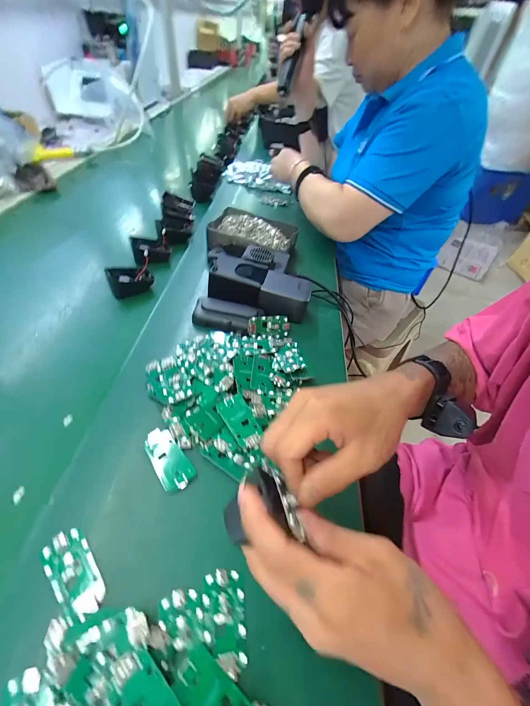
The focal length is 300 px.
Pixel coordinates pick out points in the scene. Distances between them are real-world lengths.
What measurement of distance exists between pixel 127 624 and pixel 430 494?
35.3 centimetres

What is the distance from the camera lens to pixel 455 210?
625 millimetres

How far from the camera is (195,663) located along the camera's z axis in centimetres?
21.4

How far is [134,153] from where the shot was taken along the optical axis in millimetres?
982

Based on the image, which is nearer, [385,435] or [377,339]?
[385,435]

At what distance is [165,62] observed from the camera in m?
1.33

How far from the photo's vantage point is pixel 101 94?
109.5cm

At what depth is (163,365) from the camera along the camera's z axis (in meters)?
0.37

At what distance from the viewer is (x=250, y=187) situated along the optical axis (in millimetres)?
836

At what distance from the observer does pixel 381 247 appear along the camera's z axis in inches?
26.39

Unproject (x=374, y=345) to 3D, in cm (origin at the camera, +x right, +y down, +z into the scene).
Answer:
(30.8, -2.2, 83.5)

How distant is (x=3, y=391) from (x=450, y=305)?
2138 millimetres

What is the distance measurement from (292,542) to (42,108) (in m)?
1.61

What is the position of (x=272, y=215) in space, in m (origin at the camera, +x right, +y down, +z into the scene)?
(0.021, -0.367, 0.794)

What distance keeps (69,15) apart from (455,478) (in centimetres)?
187.7

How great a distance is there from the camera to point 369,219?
0.59 meters

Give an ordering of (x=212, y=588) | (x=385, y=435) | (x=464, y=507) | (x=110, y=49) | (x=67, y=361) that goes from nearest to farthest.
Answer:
(x=385, y=435) → (x=212, y=588) → (x=464, y=507) → (x=67, y=361) → (x=110, y=49)

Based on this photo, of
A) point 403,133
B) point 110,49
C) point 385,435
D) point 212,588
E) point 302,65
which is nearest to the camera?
point 385,435

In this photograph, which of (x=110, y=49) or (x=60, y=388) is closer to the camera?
(x=60, y=388)

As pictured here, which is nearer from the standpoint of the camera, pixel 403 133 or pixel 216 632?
pixel 216 632

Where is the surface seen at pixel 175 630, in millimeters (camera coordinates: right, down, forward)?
(-68, 211, 227)

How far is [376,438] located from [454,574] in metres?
0.22

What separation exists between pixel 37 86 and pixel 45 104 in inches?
2.15
